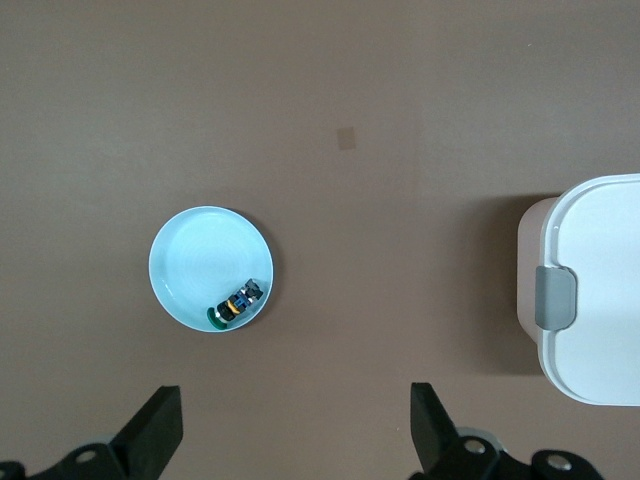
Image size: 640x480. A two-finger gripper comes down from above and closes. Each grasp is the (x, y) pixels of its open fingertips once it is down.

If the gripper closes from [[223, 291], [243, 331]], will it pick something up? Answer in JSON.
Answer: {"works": true}

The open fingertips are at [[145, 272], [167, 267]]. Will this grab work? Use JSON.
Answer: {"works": true}

